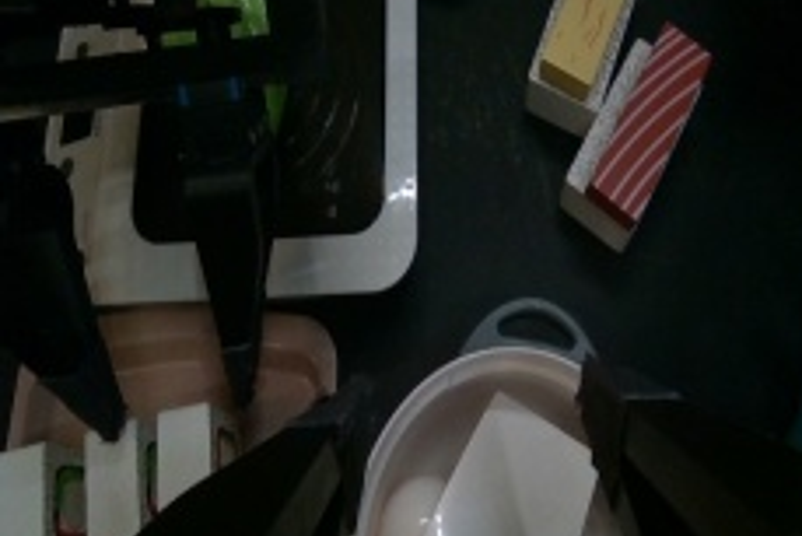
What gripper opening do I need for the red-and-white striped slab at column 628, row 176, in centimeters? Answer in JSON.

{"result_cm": 2.8}

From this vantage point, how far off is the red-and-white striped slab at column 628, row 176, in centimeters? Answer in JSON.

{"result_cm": 25.5}

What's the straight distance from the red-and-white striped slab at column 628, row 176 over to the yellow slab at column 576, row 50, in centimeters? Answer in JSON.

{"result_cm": 5.3}

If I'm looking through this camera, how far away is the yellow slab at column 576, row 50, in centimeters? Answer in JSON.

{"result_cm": 26.4}

